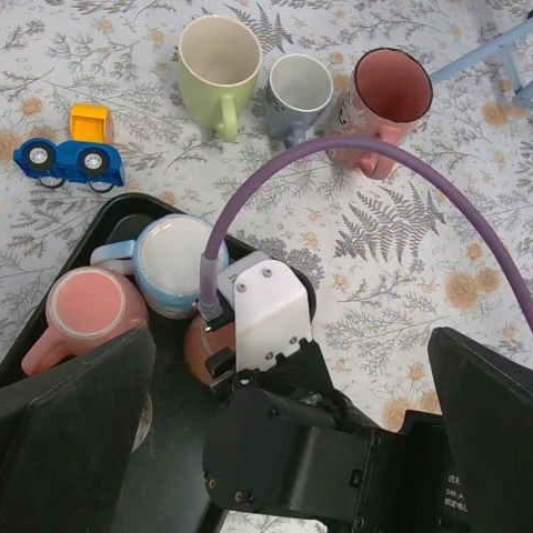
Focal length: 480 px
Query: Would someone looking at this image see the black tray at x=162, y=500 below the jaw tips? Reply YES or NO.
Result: YES
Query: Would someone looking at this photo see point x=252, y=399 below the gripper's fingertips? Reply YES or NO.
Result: YES
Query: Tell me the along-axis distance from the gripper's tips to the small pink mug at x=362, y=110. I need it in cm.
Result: 34.6 centimetres
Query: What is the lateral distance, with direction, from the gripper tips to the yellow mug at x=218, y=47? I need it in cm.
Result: 8.5 centimetres to the left
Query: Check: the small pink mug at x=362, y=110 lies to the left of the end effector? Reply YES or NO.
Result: NO
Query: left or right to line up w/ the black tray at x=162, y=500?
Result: Left
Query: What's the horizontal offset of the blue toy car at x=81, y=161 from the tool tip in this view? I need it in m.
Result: 0.206 metres to the left
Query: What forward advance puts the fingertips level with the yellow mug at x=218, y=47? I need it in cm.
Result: 41.4 centimetres
